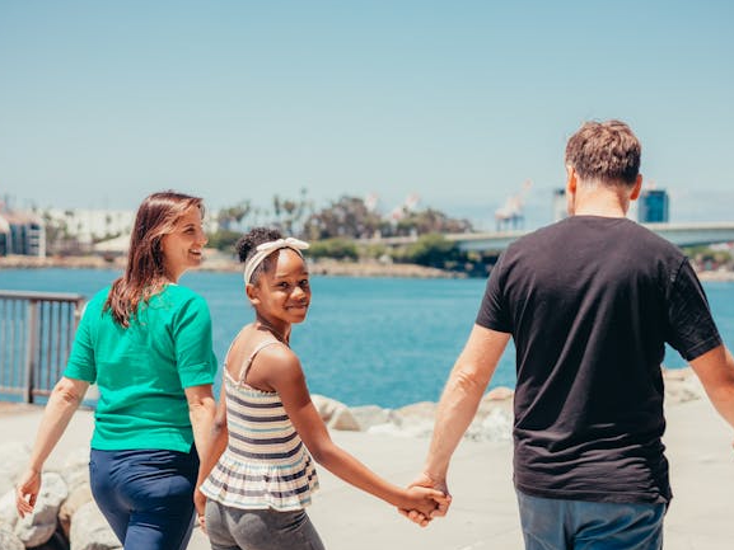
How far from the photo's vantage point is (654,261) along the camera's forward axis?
2918 millimetres

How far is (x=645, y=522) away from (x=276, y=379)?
1.09 m

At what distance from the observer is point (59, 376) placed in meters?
11.8

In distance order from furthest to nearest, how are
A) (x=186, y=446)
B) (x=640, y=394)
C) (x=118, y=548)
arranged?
(x=118, y=548) → (x=186, y=446) → (x=640, y=394)

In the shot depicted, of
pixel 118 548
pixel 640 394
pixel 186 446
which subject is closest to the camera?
pixel 640 394

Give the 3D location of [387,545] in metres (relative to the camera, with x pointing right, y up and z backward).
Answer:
(0.11, -1.51, -6.12)

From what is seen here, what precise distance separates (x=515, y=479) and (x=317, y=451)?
0.57m

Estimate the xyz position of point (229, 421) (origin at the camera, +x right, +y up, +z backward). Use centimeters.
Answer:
(-40, -43, -323)

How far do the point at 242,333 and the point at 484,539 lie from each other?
343 cm

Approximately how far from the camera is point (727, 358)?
10.1 ft

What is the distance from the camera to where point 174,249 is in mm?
3668

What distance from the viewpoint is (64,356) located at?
11.6 m

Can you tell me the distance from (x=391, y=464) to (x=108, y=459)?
17.4 feet

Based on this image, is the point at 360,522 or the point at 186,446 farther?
the point at 360,522

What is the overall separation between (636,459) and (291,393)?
37.9 inches

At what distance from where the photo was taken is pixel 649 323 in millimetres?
2971

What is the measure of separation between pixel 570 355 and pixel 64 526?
5162 millimetres

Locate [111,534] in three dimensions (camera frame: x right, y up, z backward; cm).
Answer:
(-147, -149, -637)

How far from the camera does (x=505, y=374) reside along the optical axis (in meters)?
39.8

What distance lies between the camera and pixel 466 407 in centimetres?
331

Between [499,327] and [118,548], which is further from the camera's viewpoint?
[118,548]

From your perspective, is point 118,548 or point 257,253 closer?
point 257,253

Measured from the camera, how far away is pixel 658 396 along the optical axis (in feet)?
9.86
